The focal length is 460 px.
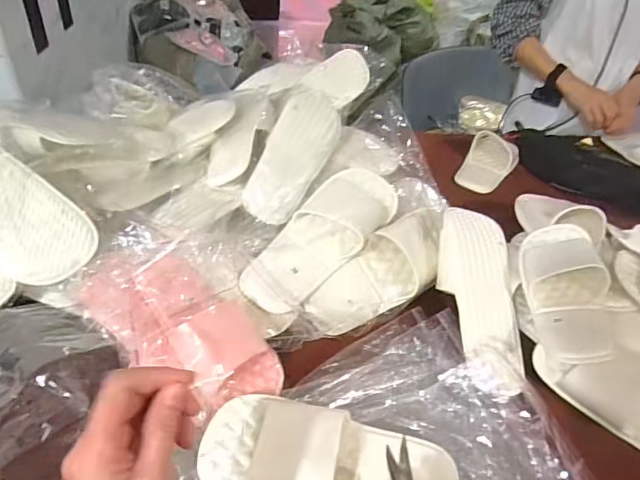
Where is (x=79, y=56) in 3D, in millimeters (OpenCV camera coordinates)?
(-877, -672, 1667)

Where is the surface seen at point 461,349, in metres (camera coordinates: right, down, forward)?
(0.174, 0.136, 0.564)

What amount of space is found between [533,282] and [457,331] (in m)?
0.14

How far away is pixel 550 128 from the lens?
117.7 centimetres

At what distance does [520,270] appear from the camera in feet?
2.17

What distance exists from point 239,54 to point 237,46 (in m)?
0.05

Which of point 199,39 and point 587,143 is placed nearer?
point 587,143

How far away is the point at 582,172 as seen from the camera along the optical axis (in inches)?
39.95

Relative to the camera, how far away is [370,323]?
619 mm

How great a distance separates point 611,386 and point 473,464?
0.657ft

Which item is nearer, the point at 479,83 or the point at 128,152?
the point at 128,152

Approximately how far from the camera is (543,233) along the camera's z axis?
688 mm

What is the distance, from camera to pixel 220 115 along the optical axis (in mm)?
757

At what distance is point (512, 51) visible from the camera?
44.88 inches

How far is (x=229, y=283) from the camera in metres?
0.61

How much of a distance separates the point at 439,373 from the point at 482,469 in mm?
111

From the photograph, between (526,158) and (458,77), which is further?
(458,77)

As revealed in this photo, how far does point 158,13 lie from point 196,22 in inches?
7.59

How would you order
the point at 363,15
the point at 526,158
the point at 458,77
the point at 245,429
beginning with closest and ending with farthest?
the point at 245,429 < the point at 526,158 < the point at 458,77 < the point at 363,15

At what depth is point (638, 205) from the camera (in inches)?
35.91

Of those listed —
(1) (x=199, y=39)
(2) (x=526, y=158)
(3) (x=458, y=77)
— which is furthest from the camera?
(1) (x=199, y=39)

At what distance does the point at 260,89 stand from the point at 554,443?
2.141ft

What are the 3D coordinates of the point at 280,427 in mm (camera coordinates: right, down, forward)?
(-38, 183, 445)
